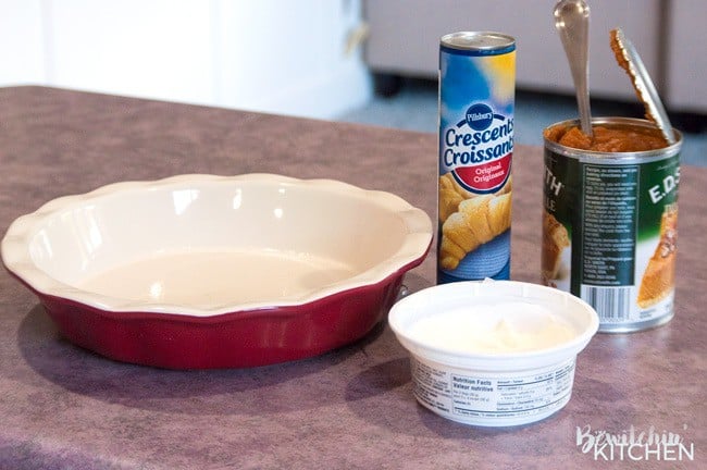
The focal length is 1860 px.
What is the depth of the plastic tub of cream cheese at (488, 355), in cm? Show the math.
Endpoints: (388, 323), (599, 323)
Real size ≈ 14.4 cm
Size in the image = 599 − 388 = 211 px
Depth = focal length × real size ÷ size in the image = 1860 × 14.4 ÷ 211 = 126.9 cm
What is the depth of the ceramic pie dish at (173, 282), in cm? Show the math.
Endpoints: (0, 250), (429, 250)
Real size ≈ 34.3 cm
Size in the image = 429 − 0 = 429 px
Depth = focal length × real size ÷ size in the image = 1860 × 34.3 ÷ 429 = 148.7 cm
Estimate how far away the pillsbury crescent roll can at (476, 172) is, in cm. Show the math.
Endpoints: (478, 32), (475, 280)
Real size ≈ 18.2 cm
Size in the image = √((478 − 475)² + (280 − 32)²) = 248 px
Depth = focal length × real size ÷ size in the image = 1860 × 18.2 ÷ 248 = 136.5 cm
